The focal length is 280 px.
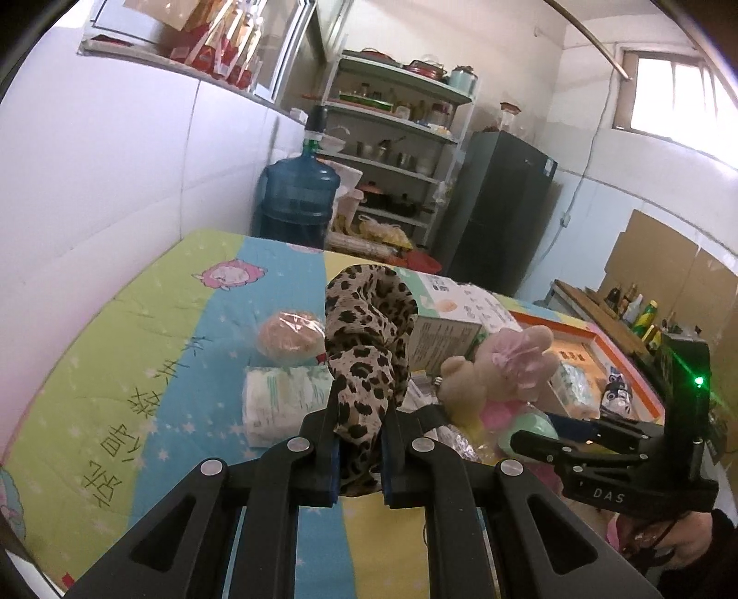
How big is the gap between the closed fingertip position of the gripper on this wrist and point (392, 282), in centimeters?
5.3

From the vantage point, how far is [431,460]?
0.068 m

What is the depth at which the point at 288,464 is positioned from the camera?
0.217 ft

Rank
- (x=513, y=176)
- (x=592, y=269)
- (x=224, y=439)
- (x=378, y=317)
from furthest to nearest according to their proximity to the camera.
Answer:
(x=513, y=176) > (x=592, y=269) > (x=224, y=439) > (x=378, y=317)

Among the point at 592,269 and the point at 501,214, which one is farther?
the point at 501,214

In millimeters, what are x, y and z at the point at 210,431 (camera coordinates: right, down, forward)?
(-101, 77, 158)

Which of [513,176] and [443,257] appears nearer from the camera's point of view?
[513,176]

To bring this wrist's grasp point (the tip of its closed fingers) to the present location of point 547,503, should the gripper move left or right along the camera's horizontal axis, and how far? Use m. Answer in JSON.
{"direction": "right", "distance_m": 0.045}

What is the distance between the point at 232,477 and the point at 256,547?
29 millimetres

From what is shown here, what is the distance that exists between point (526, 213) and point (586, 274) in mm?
645

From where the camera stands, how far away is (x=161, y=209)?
31.2 centimetres

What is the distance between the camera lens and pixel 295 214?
0.924 metres

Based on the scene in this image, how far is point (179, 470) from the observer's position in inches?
4.99

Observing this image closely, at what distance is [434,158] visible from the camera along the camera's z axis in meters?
2.029

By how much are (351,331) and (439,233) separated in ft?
7.735

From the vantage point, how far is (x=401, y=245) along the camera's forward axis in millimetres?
1491

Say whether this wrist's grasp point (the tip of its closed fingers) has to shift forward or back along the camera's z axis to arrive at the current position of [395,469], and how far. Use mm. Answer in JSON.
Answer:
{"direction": "back", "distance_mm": 60}

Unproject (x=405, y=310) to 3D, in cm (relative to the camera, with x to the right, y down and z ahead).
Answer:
(2.0, -0.3, 13.6)

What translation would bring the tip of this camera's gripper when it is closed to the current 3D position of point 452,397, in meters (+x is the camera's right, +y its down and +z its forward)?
(0.069, 0.029, 0.078)

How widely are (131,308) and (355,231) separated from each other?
4.267 feet

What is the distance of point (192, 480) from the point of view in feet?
0.181

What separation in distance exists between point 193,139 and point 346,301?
444 millimetres

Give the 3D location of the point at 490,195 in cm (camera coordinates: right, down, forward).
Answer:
(88.1, -84.1, 172.6)

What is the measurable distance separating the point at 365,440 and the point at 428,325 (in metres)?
0.158

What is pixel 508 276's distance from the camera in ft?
6.911

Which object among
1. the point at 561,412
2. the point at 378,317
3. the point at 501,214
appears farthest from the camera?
the point at 501,214
